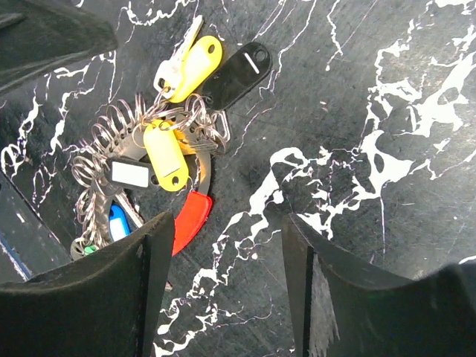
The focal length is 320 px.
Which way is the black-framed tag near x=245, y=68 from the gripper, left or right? Should be right.
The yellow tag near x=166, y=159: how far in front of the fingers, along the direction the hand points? 5.9 centimetres forward.
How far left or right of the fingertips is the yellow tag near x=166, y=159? Maybe 3.9 centimetres to the left.
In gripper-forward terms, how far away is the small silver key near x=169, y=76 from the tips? Approximately 10.0 centimetres.
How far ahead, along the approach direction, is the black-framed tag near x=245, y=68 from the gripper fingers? 8.6 centimetres ahead.
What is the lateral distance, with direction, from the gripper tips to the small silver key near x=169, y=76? 3.7 centimetres to the left or so.
